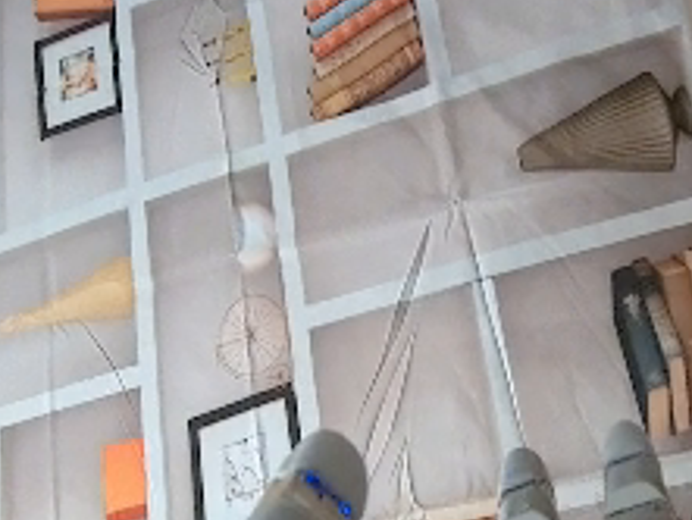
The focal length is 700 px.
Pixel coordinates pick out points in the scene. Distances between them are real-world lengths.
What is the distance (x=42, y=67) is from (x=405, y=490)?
560mm

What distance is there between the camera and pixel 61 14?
82.8cm

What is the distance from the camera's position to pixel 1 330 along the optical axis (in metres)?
0.713

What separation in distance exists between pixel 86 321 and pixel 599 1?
0.507 meters

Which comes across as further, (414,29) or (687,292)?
(414,29)

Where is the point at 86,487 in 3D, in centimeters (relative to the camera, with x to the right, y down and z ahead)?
(-21.3, 17.9, 61.6)

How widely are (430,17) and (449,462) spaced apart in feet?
1.160

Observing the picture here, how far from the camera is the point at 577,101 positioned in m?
0.554

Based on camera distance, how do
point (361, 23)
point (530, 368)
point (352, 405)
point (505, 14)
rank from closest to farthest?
point (530, 368) < point (352, 405) < point (505, 14) < point (361, 23)

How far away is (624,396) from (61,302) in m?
0.507

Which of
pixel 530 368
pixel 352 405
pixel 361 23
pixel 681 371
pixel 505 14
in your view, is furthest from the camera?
pixel 361 23

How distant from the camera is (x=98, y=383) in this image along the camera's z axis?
25.48 inches

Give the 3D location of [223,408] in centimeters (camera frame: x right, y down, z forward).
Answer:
(-9.6, 11.4, 58.8)

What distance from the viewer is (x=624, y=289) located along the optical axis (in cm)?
49.0

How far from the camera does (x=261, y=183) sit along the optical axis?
650mm

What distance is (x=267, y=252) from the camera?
623 millimetres

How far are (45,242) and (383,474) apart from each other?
1.313 ft

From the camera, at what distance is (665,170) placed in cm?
50.9

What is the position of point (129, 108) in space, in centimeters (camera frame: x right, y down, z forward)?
(-19.4, -12.4, 74.3)

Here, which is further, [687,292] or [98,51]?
[98,51]

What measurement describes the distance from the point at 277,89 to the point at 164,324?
21.6 cm

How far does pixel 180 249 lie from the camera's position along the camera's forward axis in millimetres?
661

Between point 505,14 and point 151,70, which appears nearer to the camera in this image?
point 505,14
